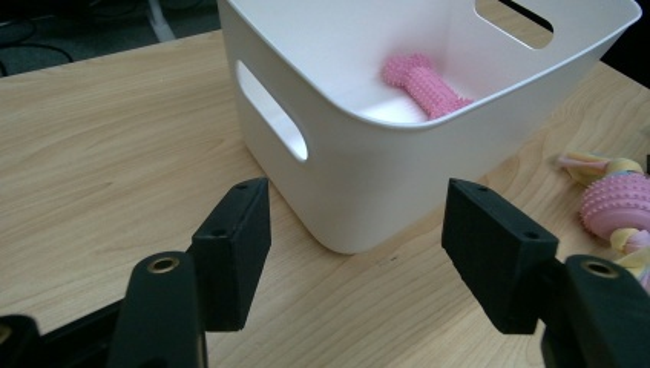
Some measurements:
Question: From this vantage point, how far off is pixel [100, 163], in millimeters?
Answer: Around 281 mm.

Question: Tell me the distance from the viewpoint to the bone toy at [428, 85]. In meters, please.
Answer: 0.342 m or so.

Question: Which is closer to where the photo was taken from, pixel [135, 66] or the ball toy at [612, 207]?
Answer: That's the ball toy at [612, 207].

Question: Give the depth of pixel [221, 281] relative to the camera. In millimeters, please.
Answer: 71 mm, roughly.

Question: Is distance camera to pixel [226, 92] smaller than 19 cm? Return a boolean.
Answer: False

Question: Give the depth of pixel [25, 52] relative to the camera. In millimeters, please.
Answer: That's 1307 mm.

